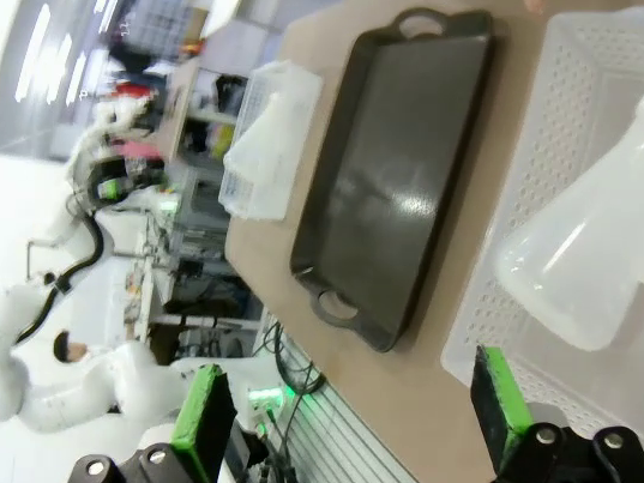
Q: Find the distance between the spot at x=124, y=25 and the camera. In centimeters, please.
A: That's 519.2 centimeters.
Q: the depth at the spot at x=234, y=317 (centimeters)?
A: Around 308.3 centimeters.
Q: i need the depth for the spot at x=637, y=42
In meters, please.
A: It's 0.233 meters away.
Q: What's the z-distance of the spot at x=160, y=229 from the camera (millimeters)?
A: Depth: 2677 millimeters.
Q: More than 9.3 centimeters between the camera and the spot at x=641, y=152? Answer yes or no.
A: Yes.
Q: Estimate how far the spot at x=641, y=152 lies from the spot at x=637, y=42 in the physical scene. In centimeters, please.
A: About 8.9 centimeters.
